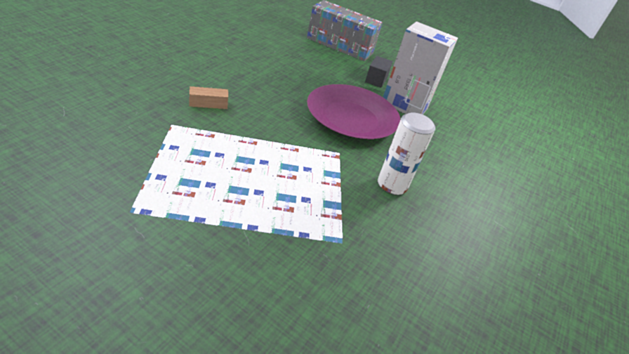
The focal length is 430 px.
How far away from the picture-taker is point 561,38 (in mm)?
1533

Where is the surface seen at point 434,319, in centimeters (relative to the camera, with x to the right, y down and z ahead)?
(15.5, 18.3, 55.8)

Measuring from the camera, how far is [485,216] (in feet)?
2.394

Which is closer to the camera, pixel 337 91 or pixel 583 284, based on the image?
pixel 583 284

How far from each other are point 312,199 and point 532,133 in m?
0.590

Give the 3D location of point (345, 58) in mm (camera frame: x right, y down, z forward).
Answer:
(78, -294, 1079)

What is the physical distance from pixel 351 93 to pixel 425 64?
16.3 centimetres

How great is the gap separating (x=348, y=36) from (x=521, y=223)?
604mm

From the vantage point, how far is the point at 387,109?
0.899 metres

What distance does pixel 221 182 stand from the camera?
669 mm

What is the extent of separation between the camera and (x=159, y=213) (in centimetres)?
60.0

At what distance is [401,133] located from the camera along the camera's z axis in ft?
2.157

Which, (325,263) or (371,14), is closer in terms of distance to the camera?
(325,263)

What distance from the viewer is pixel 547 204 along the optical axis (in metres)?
0.790

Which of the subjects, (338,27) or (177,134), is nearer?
(177,134)

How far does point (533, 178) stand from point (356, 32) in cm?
52.3

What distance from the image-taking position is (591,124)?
1068mm
